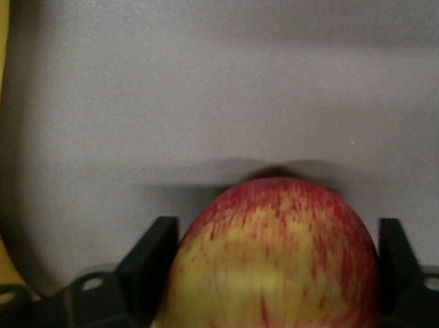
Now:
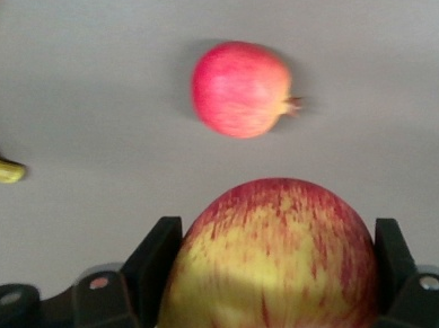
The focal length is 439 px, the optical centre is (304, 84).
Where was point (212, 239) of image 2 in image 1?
moved
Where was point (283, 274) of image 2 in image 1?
moved
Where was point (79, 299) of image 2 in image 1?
on the gripper
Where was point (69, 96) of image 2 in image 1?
hidden
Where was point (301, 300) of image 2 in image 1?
moved
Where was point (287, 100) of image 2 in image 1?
out of view
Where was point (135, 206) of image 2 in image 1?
out of view
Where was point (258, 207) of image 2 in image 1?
moved
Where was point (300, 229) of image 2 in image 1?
moved
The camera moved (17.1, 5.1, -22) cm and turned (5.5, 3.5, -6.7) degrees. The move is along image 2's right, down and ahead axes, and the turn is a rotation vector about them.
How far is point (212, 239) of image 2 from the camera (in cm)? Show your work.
Match in image 1: it moved, so can't triangulate
Depth by eye ≈ 12.3 cm
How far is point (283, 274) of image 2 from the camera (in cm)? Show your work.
Match in image 1: it moved, so can't triangulate
Depth by eye ≈ 11.2 cm
